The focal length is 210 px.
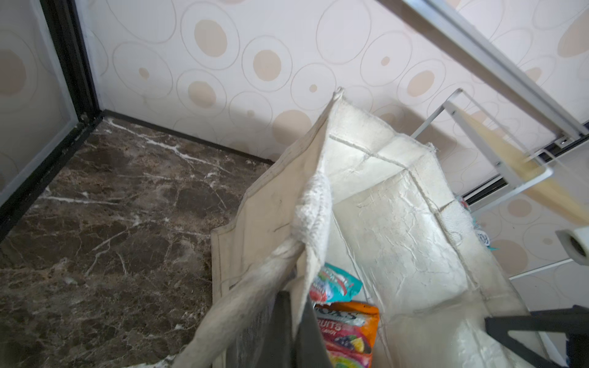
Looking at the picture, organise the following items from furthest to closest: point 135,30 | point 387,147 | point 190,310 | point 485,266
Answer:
point 135,30
point 190,310
point 485,266
point 387,147

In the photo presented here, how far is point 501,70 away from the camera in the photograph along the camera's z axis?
0.431m

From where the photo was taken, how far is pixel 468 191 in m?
0.811

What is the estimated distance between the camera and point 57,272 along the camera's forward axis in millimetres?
269

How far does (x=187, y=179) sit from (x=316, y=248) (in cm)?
42.1

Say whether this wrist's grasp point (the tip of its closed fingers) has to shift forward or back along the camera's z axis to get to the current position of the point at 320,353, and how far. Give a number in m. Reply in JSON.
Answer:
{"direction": "back", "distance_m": 0.033}

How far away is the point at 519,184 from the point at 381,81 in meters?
0.318

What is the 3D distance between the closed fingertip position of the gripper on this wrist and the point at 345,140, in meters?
0.126

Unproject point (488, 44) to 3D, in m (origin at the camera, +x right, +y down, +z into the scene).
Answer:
(0.375, -0.249, 0.390)

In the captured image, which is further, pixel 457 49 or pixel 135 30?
pixel 457 49

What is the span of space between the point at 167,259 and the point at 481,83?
750 mm

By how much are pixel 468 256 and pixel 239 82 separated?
0.476 m

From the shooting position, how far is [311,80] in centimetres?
45.8

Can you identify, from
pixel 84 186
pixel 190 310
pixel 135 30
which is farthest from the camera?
pixel 135 30

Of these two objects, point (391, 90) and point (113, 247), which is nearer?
point (113, 247)

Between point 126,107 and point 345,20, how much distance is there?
0.498m

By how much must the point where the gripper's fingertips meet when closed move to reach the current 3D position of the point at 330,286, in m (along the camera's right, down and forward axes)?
(0.050, 0.070, 0.167)

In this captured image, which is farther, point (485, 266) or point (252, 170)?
point (252, 170)

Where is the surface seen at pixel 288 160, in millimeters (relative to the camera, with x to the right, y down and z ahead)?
(-2, -18, 160)

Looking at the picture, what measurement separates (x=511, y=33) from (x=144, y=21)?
69.6 centimetres

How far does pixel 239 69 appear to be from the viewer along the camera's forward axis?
430mm

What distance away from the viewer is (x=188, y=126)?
51.4 centimetres

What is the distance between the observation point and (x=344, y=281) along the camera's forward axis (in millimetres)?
275

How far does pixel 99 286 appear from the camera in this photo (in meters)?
0.279

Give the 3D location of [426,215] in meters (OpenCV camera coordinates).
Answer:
(0.163, 0.034, 0.249)

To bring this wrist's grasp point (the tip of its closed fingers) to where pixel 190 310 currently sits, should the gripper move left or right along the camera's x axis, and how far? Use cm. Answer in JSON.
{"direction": "left", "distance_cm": 15.1}

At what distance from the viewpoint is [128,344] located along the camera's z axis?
0.856 ft
